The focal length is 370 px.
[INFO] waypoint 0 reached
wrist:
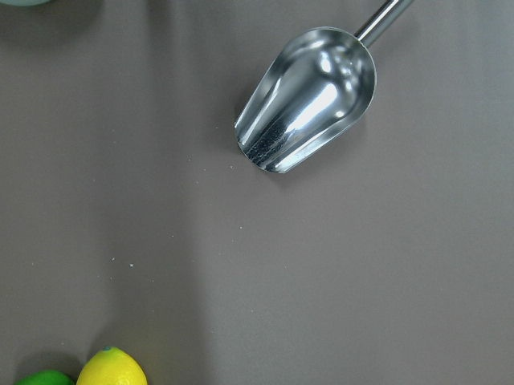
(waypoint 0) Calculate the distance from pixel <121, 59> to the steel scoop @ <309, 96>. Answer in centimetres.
about 19.5cm
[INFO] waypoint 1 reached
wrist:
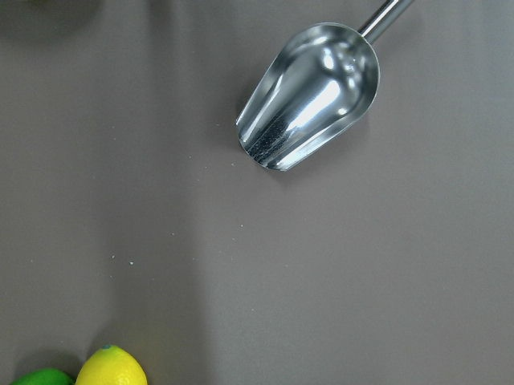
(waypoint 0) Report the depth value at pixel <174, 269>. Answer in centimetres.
about 38.3cm
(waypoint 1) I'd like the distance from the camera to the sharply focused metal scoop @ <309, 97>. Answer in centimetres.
about 35.2cm
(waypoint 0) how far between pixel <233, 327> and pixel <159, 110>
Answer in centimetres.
about 23.7cm
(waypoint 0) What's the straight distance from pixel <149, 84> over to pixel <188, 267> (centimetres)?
about 19.2cm
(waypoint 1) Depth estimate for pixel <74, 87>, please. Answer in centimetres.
about 37.5cm
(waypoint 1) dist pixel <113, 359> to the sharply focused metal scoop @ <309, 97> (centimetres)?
about 30.7cm
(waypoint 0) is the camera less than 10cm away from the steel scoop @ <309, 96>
no
